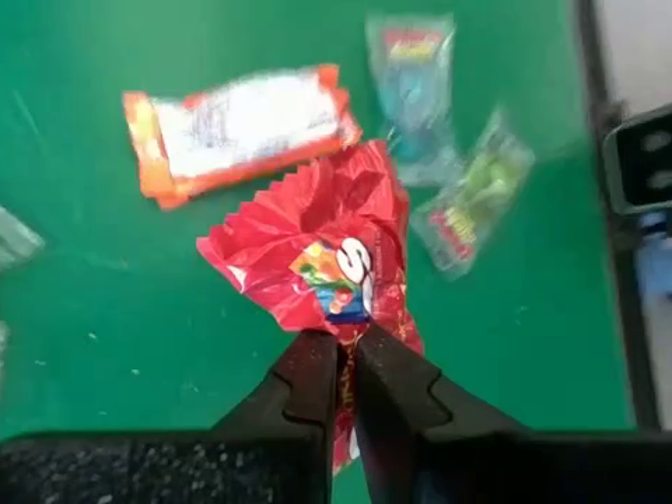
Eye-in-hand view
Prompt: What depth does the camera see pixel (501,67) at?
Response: From where the picture was taken, pixel (501,67) is about 9.0 inches away.

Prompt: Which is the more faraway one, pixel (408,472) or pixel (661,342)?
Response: Of pixel (408,472) and pixel (661,342), the one farther from the camera is pixel (661,342).

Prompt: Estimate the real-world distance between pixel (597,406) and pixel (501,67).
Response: The direct distance between pixel (597,406) and pixel (501,67) works out to 6.8 inches.

